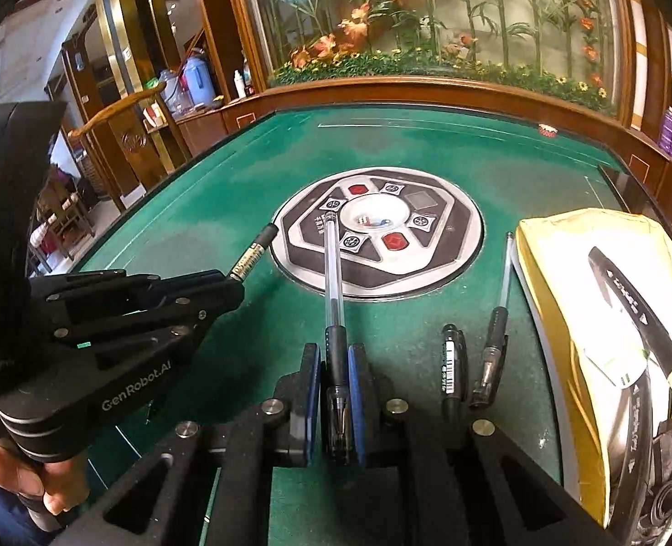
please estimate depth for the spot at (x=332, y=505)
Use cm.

9.9 cm

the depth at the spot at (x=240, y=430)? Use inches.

2.6 in

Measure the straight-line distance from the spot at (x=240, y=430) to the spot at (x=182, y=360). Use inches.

1.8 in

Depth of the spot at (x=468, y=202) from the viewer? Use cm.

24.3 cm

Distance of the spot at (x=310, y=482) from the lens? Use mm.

109 mm

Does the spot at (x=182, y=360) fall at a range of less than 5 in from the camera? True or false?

true

